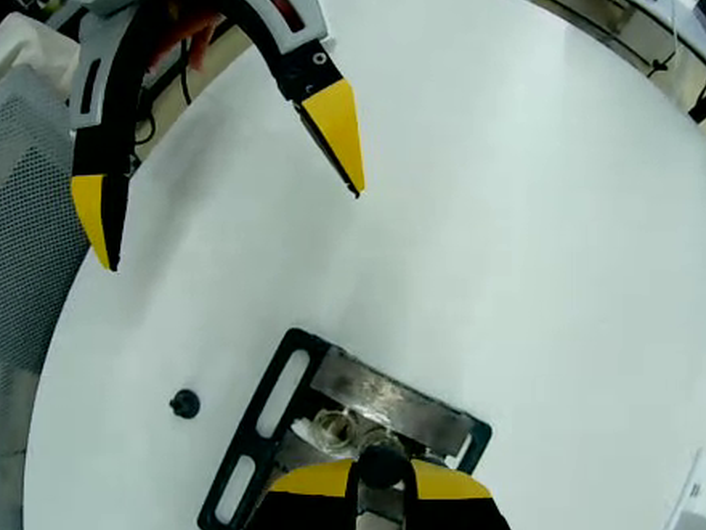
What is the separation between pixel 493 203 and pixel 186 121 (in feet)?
0.810

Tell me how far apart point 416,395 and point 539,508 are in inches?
5.52

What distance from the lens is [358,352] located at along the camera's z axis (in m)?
0.190

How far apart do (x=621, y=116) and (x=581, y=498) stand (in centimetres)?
36.8

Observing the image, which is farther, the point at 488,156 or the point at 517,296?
the point at 488,156

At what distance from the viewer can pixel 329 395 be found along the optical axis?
0.467 ft

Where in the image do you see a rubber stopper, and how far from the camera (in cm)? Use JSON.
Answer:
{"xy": [382, 460], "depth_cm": 10.9}

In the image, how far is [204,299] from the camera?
199 millimetres

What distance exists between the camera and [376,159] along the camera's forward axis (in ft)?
0.744

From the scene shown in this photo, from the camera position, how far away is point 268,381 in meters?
0.182

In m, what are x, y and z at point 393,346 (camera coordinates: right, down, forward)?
(0.024, 0.047, 0.192)

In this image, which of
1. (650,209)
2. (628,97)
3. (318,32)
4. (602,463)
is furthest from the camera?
(628,97)

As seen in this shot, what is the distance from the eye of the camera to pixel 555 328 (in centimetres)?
19.4

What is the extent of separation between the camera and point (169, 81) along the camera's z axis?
1117 mm

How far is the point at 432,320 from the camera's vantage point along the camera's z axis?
19.6cm

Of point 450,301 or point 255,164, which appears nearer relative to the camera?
point 450,301

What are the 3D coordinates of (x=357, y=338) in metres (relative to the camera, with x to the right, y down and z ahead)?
(0.002, 0.042, 0.193)

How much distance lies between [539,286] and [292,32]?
204 millimetres
